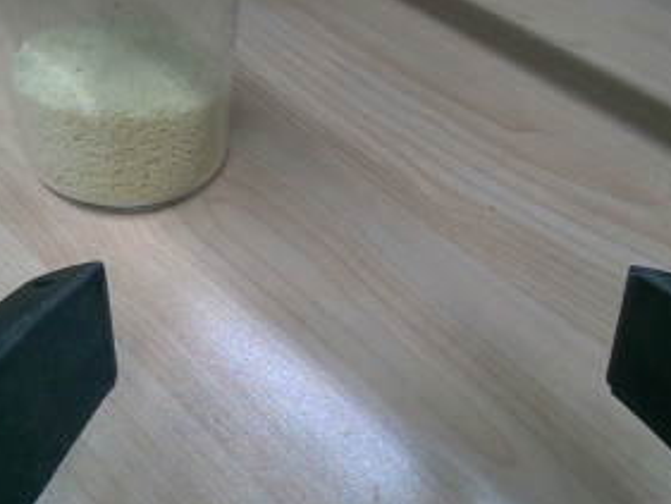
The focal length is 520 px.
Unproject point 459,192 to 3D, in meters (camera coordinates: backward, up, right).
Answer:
(-0.176, 0.020, 0.041)

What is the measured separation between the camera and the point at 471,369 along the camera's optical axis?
13.3 cm

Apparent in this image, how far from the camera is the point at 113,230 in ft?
0.444

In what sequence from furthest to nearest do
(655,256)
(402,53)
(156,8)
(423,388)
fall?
(402,53), (655,256), (423,388), (156,8)

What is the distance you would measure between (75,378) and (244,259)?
6.7 cm

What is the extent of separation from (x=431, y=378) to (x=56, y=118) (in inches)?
4.26

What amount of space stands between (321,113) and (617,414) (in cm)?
13.0

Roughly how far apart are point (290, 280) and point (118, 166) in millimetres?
52

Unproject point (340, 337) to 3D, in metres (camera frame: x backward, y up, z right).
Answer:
(-0.130, -0.021, 0.001)

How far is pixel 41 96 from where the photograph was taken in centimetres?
11.4

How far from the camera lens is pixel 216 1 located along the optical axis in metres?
0.111

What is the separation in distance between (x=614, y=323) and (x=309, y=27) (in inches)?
6.57

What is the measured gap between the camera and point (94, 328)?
0.265ft

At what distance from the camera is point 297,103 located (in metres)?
0.187

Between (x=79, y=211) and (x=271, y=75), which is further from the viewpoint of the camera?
(x=271, y=75)

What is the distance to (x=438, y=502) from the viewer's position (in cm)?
11.0

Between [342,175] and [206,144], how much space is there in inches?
1.89

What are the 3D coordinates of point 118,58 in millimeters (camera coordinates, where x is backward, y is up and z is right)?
(-107, 41, -46)

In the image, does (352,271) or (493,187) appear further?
(493,187)

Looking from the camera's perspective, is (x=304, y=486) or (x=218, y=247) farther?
(x=218, y=247)

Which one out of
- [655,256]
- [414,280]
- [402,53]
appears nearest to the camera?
[414,280]

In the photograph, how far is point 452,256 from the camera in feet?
0.512

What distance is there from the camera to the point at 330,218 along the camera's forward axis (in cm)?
15.5
